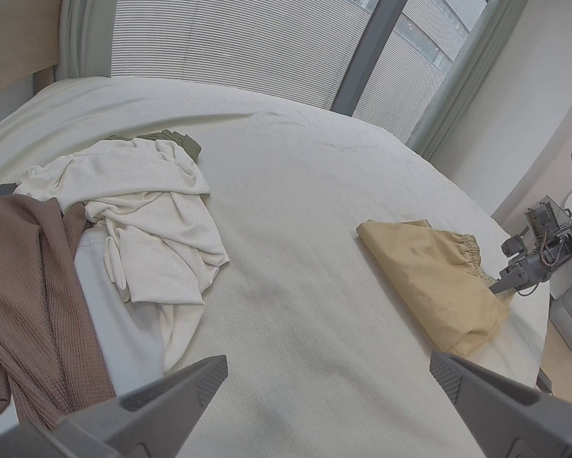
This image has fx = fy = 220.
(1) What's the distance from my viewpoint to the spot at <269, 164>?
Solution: 41.7 cm
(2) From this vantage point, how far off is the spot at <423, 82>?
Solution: 129.4 cm
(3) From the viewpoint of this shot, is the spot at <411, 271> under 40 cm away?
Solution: yes
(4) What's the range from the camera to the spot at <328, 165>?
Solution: 50.1 cm
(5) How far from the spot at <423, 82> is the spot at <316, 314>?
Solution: 192.3 cm
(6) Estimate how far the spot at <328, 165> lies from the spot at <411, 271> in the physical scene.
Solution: 33.7 cm
